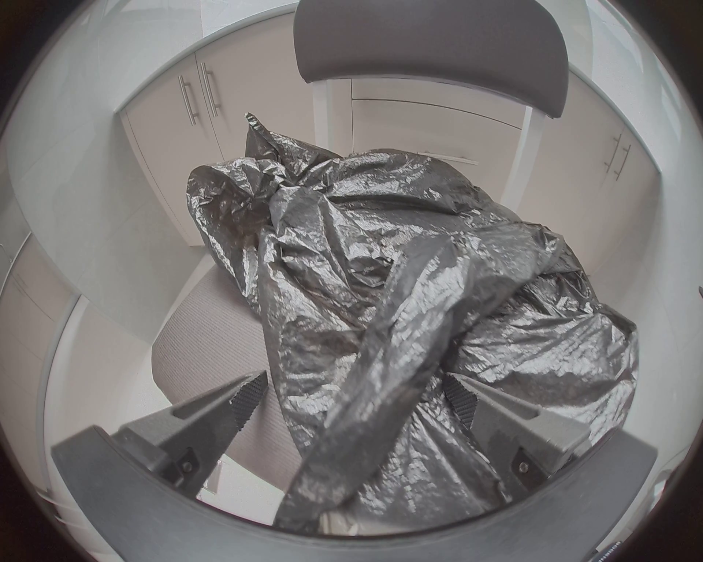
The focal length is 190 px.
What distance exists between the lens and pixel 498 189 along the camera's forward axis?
1.349ft

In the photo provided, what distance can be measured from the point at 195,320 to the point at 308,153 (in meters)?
0.198

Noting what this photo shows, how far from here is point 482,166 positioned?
14.74 inches

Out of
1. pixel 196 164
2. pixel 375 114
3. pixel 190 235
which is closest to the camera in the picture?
pixel 375 114

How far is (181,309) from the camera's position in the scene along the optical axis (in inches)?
5.13

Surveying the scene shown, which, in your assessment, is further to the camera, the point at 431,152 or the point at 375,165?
the point at 431,152

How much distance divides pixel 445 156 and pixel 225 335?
0.530 metres

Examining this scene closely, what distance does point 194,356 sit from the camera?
10.4cm

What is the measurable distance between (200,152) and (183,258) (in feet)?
1.800

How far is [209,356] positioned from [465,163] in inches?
22.92

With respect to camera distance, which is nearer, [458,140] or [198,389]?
[198,389]

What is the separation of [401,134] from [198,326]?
49.3cm

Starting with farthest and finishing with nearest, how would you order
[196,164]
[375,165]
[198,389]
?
[196,164]
[375,165]
[198,389]

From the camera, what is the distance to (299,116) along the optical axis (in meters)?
0.336

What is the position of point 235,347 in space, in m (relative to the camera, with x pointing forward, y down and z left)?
(0.110, 0.044, 0.078)

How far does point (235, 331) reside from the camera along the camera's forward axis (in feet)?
0.387

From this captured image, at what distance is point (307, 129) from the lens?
0.359m

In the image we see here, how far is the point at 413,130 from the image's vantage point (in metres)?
0.343

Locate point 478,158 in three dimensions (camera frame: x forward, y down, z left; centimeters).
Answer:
(36.3, -30.4, -31.2)

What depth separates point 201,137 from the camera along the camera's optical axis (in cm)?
35.1

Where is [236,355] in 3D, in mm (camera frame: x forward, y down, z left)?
(107, 48, 76)

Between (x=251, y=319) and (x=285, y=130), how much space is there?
459 millimetres

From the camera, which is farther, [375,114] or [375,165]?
[375,114]
